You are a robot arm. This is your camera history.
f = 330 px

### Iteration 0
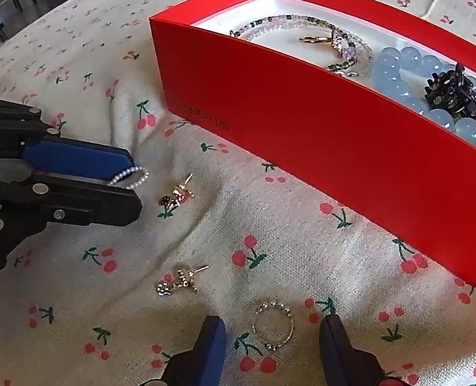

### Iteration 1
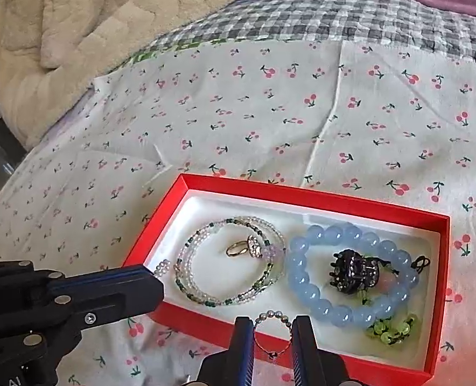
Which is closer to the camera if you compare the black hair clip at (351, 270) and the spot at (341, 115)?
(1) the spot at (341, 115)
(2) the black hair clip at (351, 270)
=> (2) the black hair clip at (351, 270)
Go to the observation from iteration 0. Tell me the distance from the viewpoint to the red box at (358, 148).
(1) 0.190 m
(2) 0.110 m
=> (2) 0.110 m
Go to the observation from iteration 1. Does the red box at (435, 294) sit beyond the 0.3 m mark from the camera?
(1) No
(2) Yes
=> (1) No
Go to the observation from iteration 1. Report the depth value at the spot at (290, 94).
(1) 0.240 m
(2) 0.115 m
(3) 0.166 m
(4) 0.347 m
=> (4) 0.347 m
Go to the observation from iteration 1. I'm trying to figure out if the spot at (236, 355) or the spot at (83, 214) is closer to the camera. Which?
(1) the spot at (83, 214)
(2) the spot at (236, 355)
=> (2) the spot at (236, 355)
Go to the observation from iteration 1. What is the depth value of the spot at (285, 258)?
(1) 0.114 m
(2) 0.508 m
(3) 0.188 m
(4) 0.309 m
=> (3) 0.188 m
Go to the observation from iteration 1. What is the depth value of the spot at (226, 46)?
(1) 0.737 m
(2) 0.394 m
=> (2) 0.394 m
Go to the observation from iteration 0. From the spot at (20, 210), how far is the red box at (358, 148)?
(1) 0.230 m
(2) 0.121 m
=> (2) 0.121 m
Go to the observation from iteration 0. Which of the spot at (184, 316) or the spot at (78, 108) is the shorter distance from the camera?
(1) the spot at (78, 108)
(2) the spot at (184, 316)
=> (2) the spot at (184, 316)
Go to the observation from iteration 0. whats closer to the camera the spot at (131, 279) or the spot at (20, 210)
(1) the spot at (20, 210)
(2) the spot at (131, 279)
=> (1) the spot at (20, 210)
